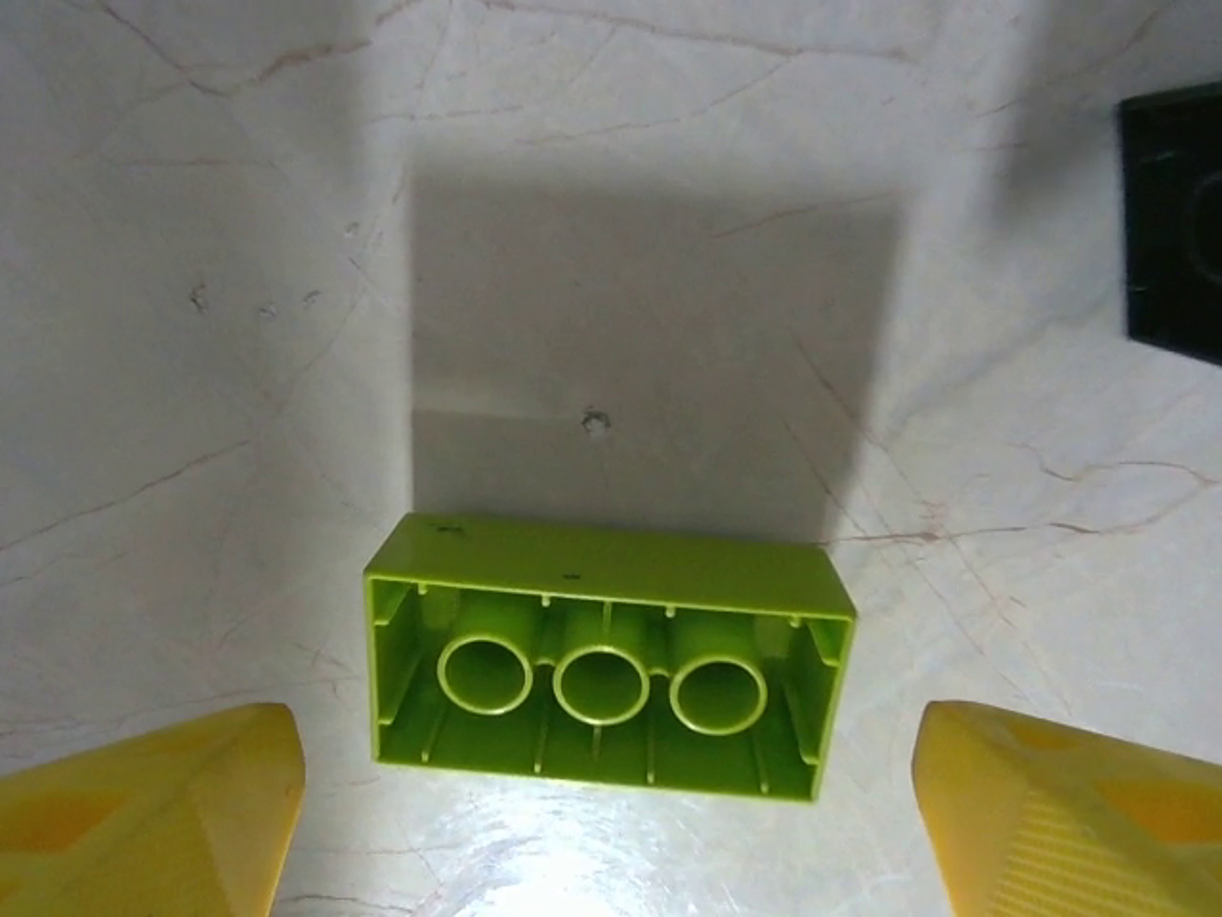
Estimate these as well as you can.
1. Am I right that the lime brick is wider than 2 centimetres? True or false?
True.
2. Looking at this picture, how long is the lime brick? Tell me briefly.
Probably 6.2 centimetres.
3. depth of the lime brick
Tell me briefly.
Estimated at 11.0 centimetres.
